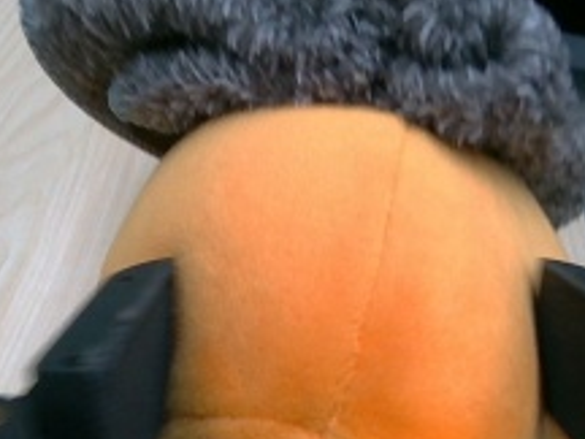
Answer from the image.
[request] distance from camera to the spot at (334,424), in m?
[reply] 0.079 m
[request] what depth is the spot at (188,117) at
(in m)
[reply] 0.113 m
[request] Compute the norm of the vector from the spot at (580,63) to the spot at (283,312). (in m)
[reply] 1.493 m
[request] the depth at the spot at (283,312), in m?
[reply] 0.083 m
[request] Estimate depth: the spot at (464,177). (in m)
[reply] 0.114 m
[request] Which is farther from the spot the photo was taken from, the spot at (580,63) or the spot at (272,134)?
[reply] The spot at (580,63)
[request] At what distance from the camera does the spot at (467,180) appear, in m?
[reply] 0.113 m
